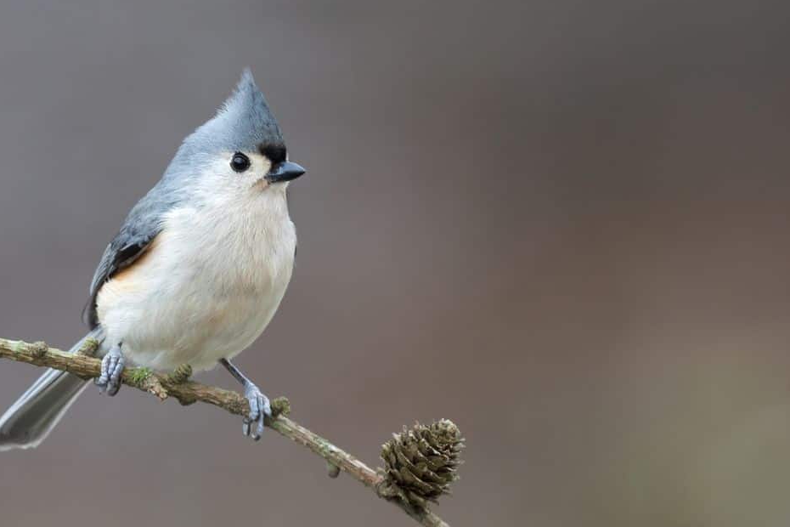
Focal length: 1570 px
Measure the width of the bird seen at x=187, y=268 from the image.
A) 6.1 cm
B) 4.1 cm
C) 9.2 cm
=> A
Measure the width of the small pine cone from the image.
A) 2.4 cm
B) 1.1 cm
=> A
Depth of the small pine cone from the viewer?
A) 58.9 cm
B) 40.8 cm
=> B
